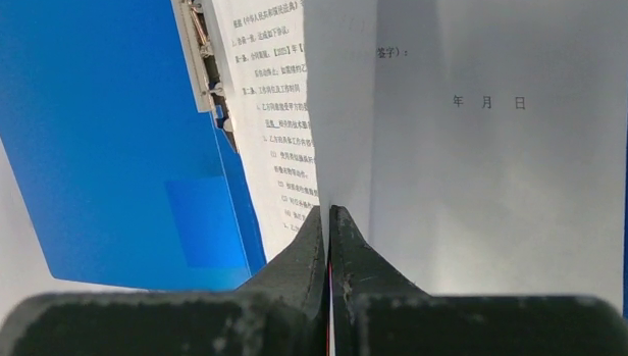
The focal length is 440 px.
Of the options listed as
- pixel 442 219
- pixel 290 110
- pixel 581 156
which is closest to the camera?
pixel 581 156

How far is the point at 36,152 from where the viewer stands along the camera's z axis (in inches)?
14.73

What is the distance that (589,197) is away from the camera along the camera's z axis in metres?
0.111

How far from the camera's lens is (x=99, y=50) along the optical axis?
0.311 metres

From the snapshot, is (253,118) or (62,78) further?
(62,78)

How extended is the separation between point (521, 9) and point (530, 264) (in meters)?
0.075

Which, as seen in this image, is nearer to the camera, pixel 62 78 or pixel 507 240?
pixel 507 240

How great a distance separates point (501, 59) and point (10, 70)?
37.9 centimetres

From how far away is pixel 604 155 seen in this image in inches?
4.15

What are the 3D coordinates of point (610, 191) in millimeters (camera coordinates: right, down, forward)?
(75, 3, 107)

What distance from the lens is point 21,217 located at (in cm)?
65.7

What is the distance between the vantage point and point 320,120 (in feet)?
0.462

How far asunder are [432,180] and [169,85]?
8.30 inches

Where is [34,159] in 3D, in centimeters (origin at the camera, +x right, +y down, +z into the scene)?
(-23.7, -1.6, 37.8)

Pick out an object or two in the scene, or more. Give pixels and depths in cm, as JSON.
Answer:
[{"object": "folder", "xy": [80, 72], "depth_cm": 32.5}]

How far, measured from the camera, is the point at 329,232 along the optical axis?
120 mm

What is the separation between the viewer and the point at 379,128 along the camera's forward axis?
6.56 inches

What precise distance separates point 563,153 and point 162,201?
286 millimetres
